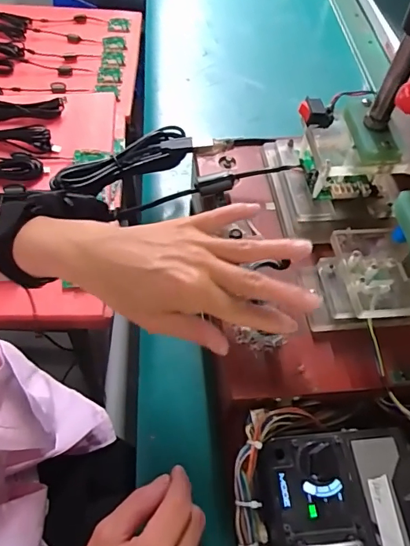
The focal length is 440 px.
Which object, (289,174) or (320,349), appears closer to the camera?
(320,349)

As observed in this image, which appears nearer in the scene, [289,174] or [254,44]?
[289,174]

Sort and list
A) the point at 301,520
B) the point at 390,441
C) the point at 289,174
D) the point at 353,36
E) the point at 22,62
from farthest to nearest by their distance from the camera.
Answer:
the point at 22,62, the point at 353,36, the point at 289,174, the point at 390,441, the point at 301,520

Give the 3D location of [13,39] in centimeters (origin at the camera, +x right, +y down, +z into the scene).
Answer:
(-47.0, -57.3, 103.7)

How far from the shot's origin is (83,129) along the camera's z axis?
0.738m

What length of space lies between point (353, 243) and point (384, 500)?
0.529ft

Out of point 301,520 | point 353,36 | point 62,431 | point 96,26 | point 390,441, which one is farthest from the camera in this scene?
point 96,26

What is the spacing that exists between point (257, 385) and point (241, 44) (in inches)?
22.09

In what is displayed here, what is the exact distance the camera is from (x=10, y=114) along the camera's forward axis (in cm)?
73.8

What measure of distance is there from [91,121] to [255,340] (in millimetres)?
579

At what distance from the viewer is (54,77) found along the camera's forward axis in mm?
987

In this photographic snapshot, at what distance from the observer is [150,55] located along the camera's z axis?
2.140ft

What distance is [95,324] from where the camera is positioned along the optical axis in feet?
2.225

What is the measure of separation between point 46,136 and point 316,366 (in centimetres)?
59.9

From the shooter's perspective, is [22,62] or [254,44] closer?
[254,44]

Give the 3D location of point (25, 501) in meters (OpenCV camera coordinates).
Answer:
(-0.136, 0.173, 0.339)

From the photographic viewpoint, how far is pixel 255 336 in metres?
0.316

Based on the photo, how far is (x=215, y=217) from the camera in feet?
0.992

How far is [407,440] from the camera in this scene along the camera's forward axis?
0.297 meters

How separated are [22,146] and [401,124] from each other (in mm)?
592

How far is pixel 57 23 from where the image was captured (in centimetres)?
109.2

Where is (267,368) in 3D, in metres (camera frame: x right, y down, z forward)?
(0.042, 0.065, 0.310)

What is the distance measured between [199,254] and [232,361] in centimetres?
8.1
